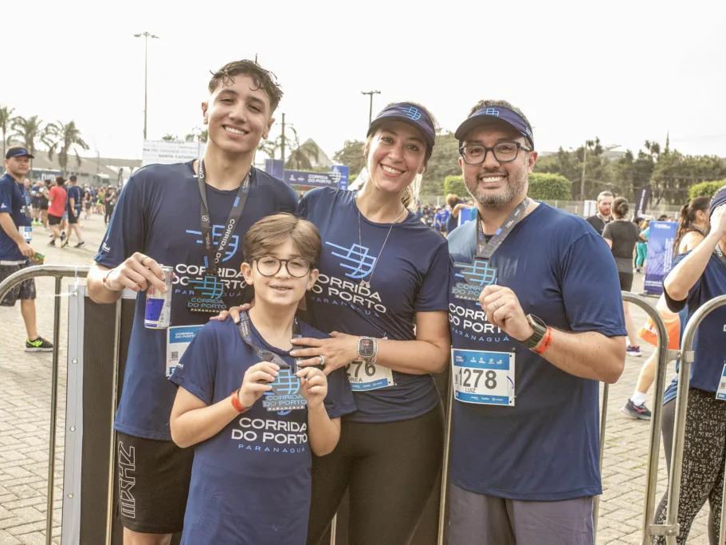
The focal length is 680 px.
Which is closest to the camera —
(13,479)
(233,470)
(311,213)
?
(233,470)

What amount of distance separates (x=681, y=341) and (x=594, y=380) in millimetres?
1192

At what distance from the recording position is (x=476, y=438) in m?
2.40

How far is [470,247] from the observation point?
8.05 feet

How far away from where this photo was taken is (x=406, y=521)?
241 centimetres

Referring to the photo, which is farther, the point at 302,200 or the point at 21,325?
the point at 21,325

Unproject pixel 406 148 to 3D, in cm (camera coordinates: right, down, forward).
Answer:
(16, -45, 246)

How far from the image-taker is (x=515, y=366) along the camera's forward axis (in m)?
2.32

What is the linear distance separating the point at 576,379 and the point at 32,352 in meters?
6.97

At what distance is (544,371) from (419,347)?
43 centimetres

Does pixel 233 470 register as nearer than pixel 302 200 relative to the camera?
Yes

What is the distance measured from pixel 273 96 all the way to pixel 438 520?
2.02 m

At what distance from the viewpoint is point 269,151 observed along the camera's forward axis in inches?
2070

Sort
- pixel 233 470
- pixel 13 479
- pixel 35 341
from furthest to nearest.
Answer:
pixel 35 341 → pixel 13 479 → pixel 233 470

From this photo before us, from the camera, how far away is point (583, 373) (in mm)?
2207

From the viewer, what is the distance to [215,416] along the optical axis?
2.11 m

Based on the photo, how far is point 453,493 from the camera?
2516 millimetres

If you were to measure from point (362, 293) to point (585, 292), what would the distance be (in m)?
0.74

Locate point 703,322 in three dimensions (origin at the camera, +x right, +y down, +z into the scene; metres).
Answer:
(1.69, 0.25, 3.36)

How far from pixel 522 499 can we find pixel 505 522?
16 cm

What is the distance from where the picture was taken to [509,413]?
234 centimetres

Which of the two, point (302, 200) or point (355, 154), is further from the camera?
point (355, 154)

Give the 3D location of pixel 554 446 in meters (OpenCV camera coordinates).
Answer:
(0.65, 0.59, 2.29)
